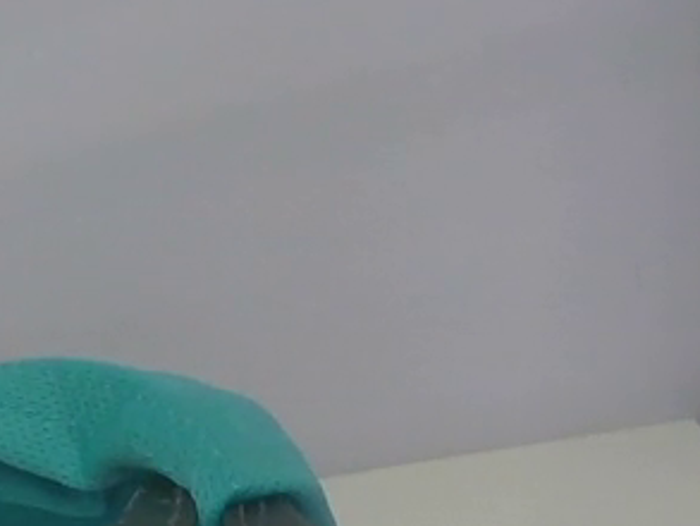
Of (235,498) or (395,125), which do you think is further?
(395,125)

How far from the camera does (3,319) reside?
875mm

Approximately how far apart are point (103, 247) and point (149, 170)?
89 millimetres

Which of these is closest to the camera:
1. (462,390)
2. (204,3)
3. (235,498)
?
(235,498)

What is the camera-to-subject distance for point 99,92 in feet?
2.544

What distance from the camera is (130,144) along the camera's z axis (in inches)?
31.39

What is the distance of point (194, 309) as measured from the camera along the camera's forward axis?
872mm

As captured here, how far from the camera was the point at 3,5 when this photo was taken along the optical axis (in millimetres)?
739

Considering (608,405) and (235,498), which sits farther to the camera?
(608,405)

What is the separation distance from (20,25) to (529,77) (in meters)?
0.408

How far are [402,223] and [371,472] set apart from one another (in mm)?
271

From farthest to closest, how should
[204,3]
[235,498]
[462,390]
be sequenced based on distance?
[462,390] > [204,3] > [235,498]

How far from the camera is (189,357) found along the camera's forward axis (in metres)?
0.896

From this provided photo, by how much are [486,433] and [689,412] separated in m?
0.187

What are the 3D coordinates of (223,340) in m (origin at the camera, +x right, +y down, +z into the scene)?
(-0.121, 0.074, 0.887)

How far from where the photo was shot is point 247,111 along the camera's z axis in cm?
78.6

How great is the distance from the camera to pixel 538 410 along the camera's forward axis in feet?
3.027

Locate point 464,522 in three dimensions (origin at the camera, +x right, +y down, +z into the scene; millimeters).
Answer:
(104, 238, 864)

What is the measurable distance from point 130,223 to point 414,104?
0.267 meters

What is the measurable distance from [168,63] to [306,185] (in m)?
0.155

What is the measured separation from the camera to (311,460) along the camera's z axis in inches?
37.40

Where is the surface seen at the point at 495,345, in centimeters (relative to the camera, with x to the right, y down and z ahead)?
(13.3, 7.7, 89.1)
